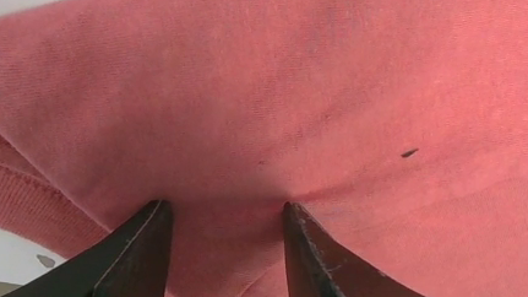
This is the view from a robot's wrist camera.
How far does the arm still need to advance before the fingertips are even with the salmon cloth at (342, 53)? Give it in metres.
0.027m

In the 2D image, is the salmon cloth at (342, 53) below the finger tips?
No

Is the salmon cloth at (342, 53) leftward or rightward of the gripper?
Right

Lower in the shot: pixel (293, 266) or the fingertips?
Pixel (293, 266)

